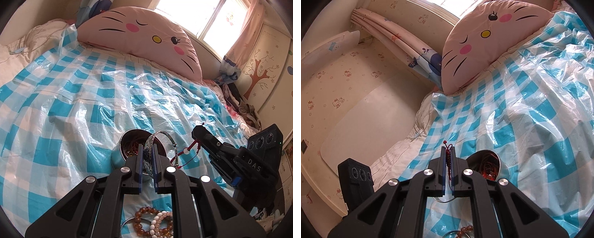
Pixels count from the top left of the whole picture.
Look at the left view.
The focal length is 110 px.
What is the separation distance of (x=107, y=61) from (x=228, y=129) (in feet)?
2.615

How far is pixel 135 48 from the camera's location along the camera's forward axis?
2.259 feet

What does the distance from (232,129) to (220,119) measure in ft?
0.400

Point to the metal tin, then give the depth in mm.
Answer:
(117, 157), 175 mm

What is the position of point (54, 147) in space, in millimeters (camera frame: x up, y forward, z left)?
(-51, 150, 165)

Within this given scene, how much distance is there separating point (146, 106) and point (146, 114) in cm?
2.9

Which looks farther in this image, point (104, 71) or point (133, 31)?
point (133, 31)

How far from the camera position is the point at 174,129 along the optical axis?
321 mm

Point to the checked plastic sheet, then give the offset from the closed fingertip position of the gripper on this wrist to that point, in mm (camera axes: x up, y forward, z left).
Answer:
[91,91], offset (113, 162, 155)

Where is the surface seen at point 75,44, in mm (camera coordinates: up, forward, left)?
(420, 440, 395)

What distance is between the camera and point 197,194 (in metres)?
0.060

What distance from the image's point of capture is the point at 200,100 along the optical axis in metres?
0.642

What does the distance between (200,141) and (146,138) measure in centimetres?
12.5

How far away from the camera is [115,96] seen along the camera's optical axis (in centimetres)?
32.7

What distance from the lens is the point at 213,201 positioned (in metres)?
0.042

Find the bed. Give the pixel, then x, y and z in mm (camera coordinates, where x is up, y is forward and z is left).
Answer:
(64, 113), at (13, 202, 181)

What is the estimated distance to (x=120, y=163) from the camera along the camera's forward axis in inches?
6.64

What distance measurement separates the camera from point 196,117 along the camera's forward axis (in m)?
0.463

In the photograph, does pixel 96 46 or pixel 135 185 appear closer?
pixel 135 185

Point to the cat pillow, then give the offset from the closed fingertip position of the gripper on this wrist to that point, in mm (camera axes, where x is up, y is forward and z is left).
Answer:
(138, 36), offset (606, 499, 45)

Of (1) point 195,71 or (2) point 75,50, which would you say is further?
(1) point 195,71
